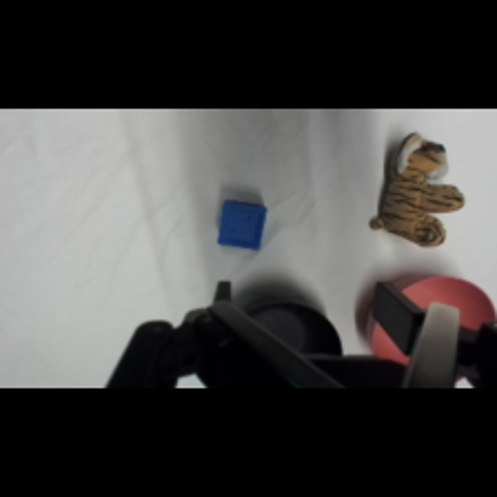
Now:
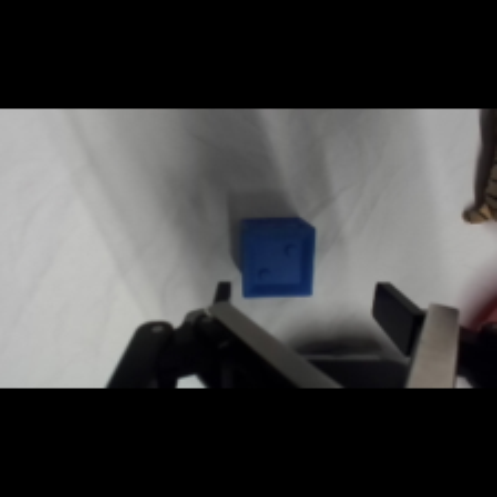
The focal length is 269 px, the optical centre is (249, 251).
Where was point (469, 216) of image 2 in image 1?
[372, 225]
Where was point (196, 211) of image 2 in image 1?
[198, 189]
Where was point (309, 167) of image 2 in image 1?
[274, 174]
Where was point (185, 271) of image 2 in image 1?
[184, 227]
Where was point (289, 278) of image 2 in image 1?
[247, 237]
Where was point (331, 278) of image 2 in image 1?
[278, 250]
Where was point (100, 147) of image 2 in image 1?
[147, 138]
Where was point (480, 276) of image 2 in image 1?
[377, 267]
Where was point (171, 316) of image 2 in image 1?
[169, 255]
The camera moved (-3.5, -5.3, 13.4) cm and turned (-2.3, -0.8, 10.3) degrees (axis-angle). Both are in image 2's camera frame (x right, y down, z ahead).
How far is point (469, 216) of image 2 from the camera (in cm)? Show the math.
In image 1: (372, 225)
Lens distortion: small
With the camera's turn undone = (372, 225) rotated by (2.3, 0.8, -10.3) degrees = (370, 192)
Parallax in x = 370 - 469 = -99 px
Pixels from centre = 370 - 249 = 121 px
Depth = (focal length * move right - pixels from centre * move ahead) / parallax = (269 * (-3.5) - 121 * 13.4) / (-99) = (-941.5 - 1621.4) / (-99) = -2562.9 / (-99) = 25.9 cm
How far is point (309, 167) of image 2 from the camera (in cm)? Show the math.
In image 1: (274, 174)
Lens distortion: small
With the camera's turn undone = (274, 174) rotated by (2.3, 0.8, -10.3) degrees = (263, 159)
Parallax in x = 263 - 309 = -46 px
Pixels from centre = 263 - 249 = 14 px
Depth = (focal length * move right - pixels from centre * move ahead) / parallax = (269 * (-3.5) - 14 * 13.4) / (-46) = (-941.5 - 187.6) / (-46) = -1129.1 / (-46) = 24.5 cm
